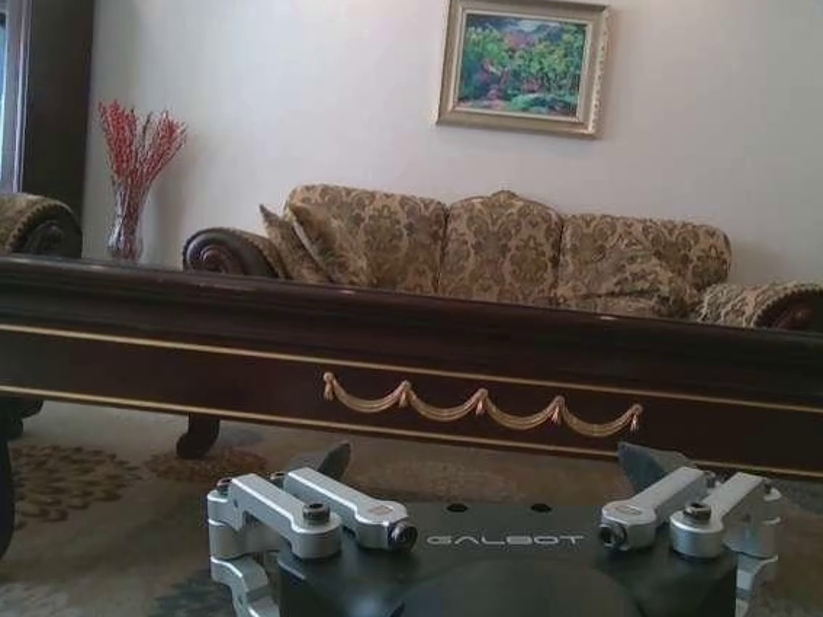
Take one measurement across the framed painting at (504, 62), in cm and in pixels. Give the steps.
Real span ≈ 76.4 cm
Edges: (445, 57), (603, 71)
Span in the image = sqrt((603 - 445)^2 + (71 - 57)^2) = 159 px
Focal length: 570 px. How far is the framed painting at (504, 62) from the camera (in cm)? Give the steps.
Depth = focal length * real span / span in the image = 570 * 76.4 / 159 = 273.9 cm
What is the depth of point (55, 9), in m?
2.55
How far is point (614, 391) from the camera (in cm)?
78.0
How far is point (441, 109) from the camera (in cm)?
276.3
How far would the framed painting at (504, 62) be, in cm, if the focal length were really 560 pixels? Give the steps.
Depth = focal length * real span / span in the image = 560 * 76.4 / 159 = 269.1 cm
